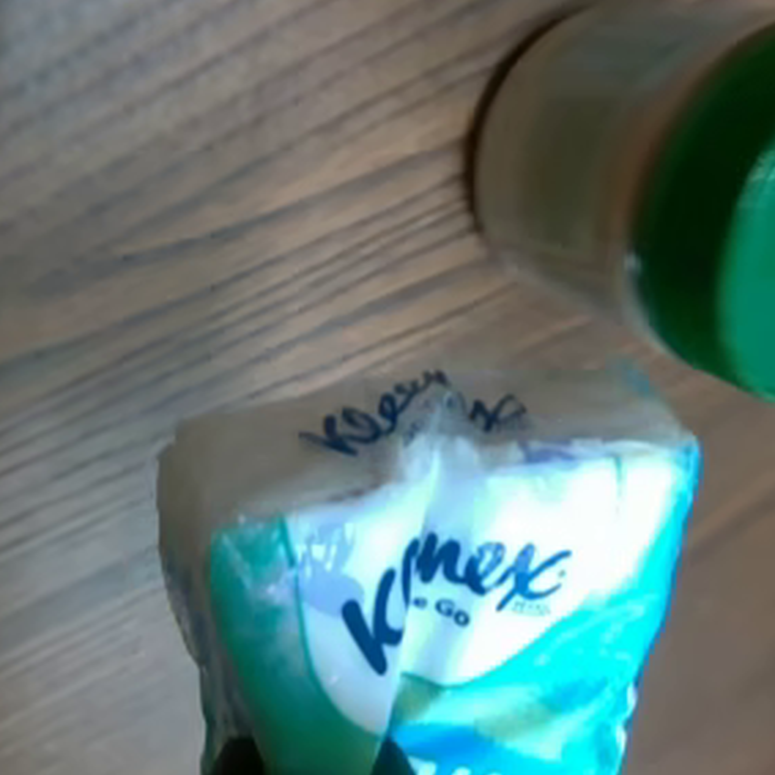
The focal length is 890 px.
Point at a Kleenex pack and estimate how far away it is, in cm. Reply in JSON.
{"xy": [423, 524], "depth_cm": 8.2}
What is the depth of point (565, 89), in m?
0.180
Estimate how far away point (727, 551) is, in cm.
31.6
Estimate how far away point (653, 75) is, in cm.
16.2
